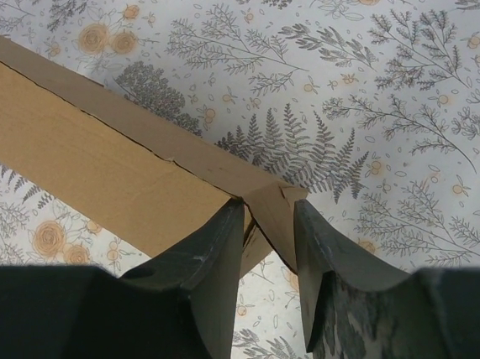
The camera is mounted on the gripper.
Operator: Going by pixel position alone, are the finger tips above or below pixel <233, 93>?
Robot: Below.
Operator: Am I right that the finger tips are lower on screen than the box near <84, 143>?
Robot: Yes.
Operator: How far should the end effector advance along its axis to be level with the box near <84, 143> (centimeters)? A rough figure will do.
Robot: 6 centimeters.
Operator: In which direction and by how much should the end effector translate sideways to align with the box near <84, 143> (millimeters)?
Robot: Left by 104 millimeters.
